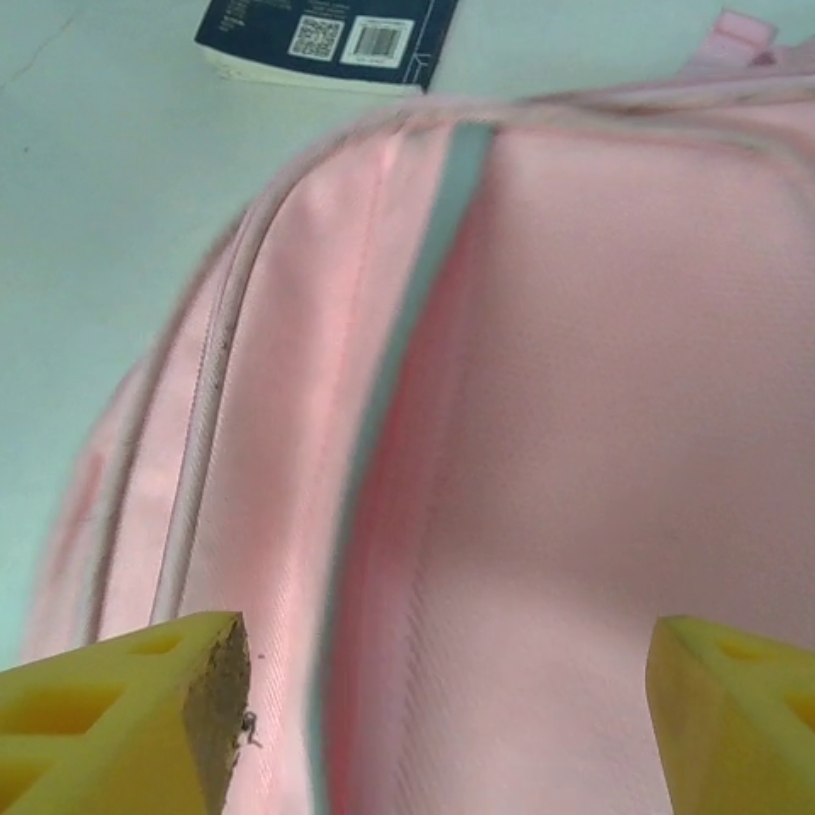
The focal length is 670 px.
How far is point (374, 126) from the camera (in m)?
0.191
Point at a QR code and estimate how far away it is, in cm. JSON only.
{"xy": [314, 41], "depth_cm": 35.6}
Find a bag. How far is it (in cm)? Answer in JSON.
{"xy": [533, 377], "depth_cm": 16.5}
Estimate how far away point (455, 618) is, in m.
0.155
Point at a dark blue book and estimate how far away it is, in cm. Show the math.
Location: (348, 43)
Endpoints: (201, 45), (442, 45)
Apparent size = 442 - 201 = 241 px
Physical size ≈ 13.1 cm
Distance = focal length × physical size / apparent size = 670 × 13.1 / 241 = 36.4 cm
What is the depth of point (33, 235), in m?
0.384
